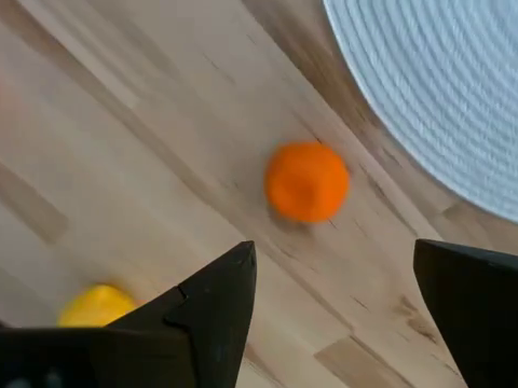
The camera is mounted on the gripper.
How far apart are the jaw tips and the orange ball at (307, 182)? 7.4 centimetres
